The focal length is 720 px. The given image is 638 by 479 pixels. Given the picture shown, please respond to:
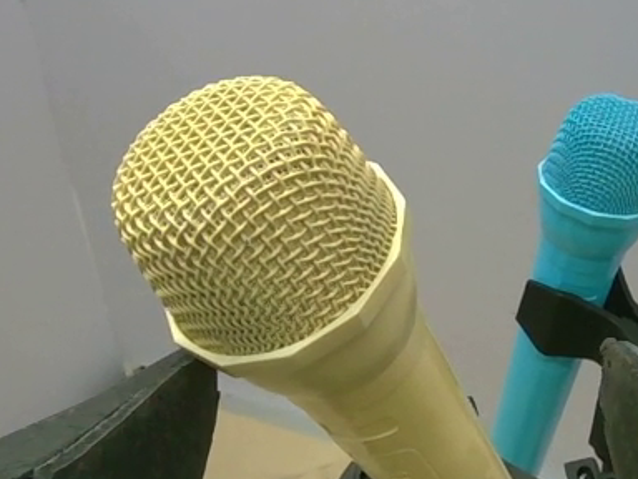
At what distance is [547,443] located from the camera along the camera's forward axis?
361 mm

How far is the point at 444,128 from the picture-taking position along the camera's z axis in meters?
0.524

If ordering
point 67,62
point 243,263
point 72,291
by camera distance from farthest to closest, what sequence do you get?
point 72,291 → point 67,62 → point 243,263

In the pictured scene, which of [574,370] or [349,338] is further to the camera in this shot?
[574,370]

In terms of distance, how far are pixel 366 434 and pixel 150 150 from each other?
7.2 centimetres

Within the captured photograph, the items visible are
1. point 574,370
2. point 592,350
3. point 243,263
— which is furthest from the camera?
point 574,370

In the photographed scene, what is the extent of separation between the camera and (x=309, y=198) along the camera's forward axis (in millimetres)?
103

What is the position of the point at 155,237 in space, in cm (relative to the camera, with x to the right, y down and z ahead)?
(-2.2, 0.0, 10.4)

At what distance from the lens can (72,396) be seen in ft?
2.631

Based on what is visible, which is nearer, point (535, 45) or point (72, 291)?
point (535, 45)

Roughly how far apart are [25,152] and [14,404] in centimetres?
24.6

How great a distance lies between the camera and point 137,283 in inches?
30.83

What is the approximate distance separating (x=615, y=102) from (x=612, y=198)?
3.7 cm

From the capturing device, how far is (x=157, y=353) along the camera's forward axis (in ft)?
2.699

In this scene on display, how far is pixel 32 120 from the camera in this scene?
70.9 cm

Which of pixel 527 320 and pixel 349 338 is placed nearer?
pixel 349 338

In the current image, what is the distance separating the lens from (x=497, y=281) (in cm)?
55.6

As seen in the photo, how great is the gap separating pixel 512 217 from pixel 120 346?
511 millimetres

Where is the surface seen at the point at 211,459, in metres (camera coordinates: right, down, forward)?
(-0.100, 0.208, 0.690)

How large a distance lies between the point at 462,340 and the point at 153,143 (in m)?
0.517

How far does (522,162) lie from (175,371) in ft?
1.360

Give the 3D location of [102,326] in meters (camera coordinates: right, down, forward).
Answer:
(-0.236, 0.097, 0.826)

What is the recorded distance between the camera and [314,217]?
10.4 cm
